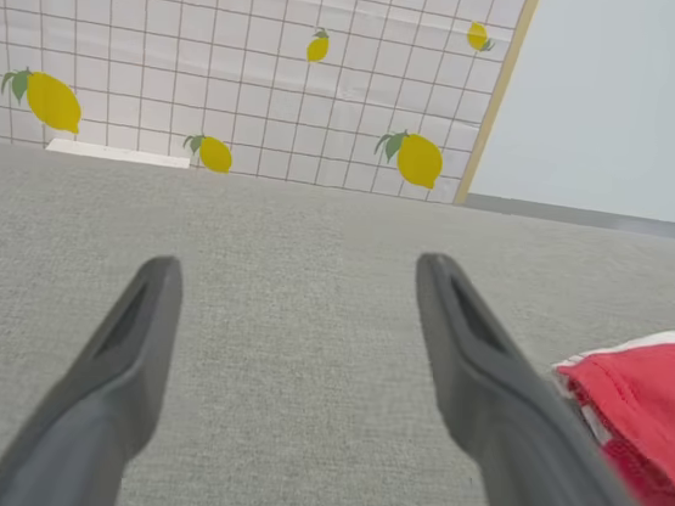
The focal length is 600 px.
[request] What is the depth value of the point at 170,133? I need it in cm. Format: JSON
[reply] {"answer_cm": 90.1}
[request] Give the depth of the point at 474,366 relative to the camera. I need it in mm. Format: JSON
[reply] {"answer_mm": 83}
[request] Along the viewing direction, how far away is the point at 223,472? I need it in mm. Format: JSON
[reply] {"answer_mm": 217}
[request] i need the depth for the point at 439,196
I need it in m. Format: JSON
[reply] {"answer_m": 1.012}
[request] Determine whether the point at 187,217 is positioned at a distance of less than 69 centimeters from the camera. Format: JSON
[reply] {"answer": true}
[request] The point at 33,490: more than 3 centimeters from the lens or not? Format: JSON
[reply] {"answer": true}
